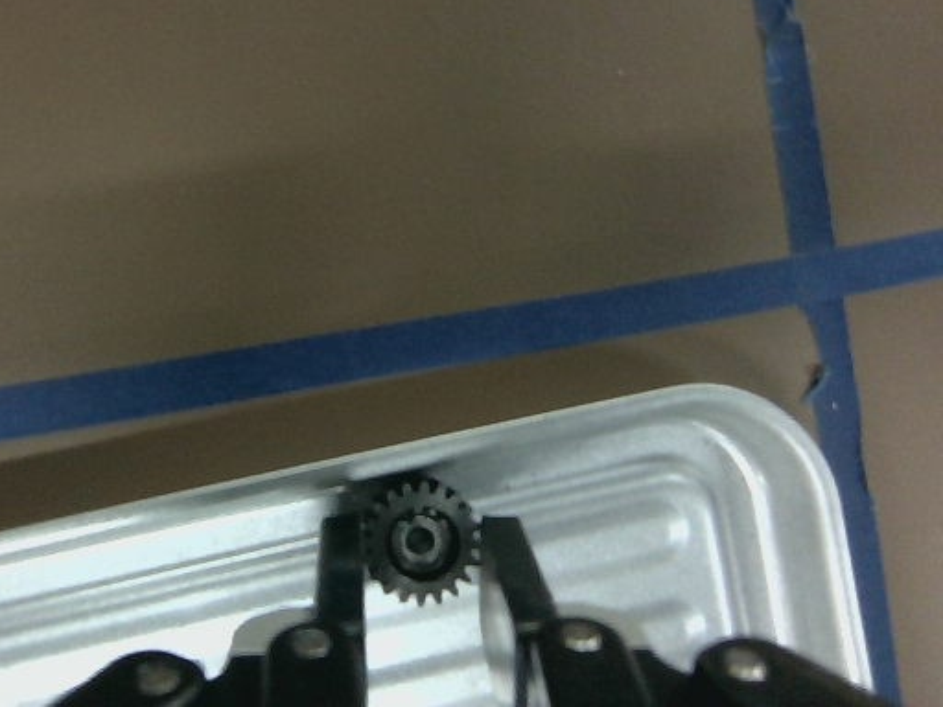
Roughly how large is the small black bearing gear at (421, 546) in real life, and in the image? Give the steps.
Physical span ~ 2.0 cm
Edge pixels: (416, 481), (425, 599)
Apparent span = sqrt((425 - 416)**2 + (599 - 481)**2) = 118 px
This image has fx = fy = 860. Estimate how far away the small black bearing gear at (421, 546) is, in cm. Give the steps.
Distance from the camera = focal length * physical span / apparent span = 860 * 2.0 / 118 = 14.6 cm
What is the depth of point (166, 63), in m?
0.162
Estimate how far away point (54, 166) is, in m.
0.160
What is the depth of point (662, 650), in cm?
16.8
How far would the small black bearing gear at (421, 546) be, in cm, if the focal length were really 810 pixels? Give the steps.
Distance from the camera = focal length * physical span / apparent span = 810 * 2.0 / 118 = 13.7 cm
